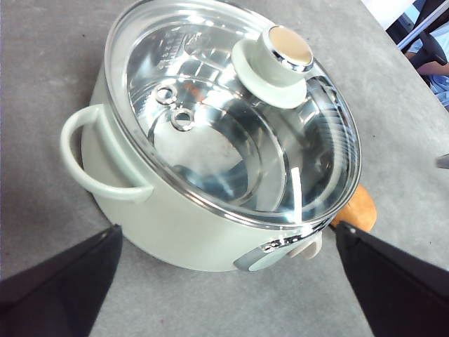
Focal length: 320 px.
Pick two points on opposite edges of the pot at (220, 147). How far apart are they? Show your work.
True span ≈ 21.2 cm
Edges: (160, 258), (274, 24)
Span in the image = √((274 - 160)² + (258 - 24)²) = 260 px
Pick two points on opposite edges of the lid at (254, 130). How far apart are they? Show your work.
True span ≈ 23.2 cm
Edges: (118, 19), (343, 203)
Span in the image = √((343 - 118)² + (203 - 19)²) = 291 px
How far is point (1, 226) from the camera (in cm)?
27.1
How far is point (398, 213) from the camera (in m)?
0.528
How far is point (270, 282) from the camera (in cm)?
36.0
